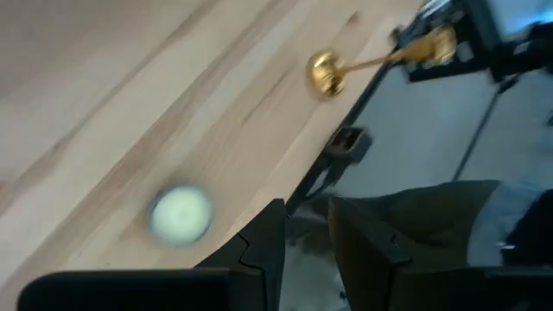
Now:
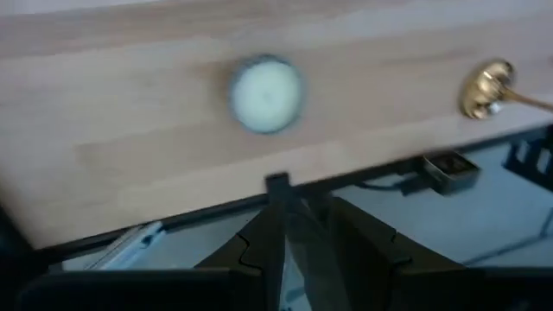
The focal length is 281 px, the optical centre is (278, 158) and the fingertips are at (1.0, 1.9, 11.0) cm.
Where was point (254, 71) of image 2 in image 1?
[165, 203]
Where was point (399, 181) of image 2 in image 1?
[325, 176]
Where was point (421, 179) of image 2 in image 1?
[337, 163]
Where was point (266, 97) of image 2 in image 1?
[183, 215]
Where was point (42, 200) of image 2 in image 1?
out of view
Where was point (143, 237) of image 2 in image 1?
out of view
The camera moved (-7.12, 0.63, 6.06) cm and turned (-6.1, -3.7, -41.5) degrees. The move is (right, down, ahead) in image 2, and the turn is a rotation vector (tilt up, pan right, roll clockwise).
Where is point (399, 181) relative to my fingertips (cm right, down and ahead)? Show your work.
In image 1: (325, 176)
Lens distortion: small
Without the rotation = (325, 176) rotated by (6.1, 3.7, 41.5) degrees = (328, 182)
Parallax in x = 328 - 399 = -71 px
Pixels from centre = 328 - 278 = 50 px
Depth = (focal length * move right - pixels from centre * move ahead) / parallax = (281 * (-7.12) - 50 * 6.06) / (-71) = (-2000.72 - 303) / (-71) = -2303.72 / (-71) = 32.4 cm
Right of the camera ~ 14.1 cm
Down from the camera ~ 2.7 cm
Offset = (right, down, depth) - fingertips = (14.1, 2.7, 32.4) - (1.0, 1.9, 11.0) = (13.1, 0.8, 21.4) cm
Would the fingertips close on that exact spot? no
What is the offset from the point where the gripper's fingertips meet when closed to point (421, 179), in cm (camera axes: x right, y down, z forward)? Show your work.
In image 1: (337, 163)
Lens distortion: small
Without the rotation = (337, 163) rotated by (6.1, 3.7, 41.5) degrees = (346, 180)
Parallax in x = 346 - 421 = -75 px
Pixels from centre = 346 - 278 = 68 px
Depth = (focal length * move right - pixels from centre * move ahead) / parallax = (281 * (-7.12) - 68 * 6.06) / (-75) = (-2000.72 - 412.08) / (-75) = -2412.8 / (-75) = 32.2 cm
Right of the camera = (x - centre x) * depth / focal length = (421 - 278) * 32.2 / 281 = 16.4 cm
Down from the camera = (y - centre y) * depth / focal length = (179 - 158) * 32.2 / 281 = 2.4 cm
Offset = (right, down, depth) - fingertips = (16.4, 2.4, 32.2) - (1.0, 1.9, 11.0) = (15.4, 0.5, 21.2) cm
Would the fingertips close on that exact spot? no
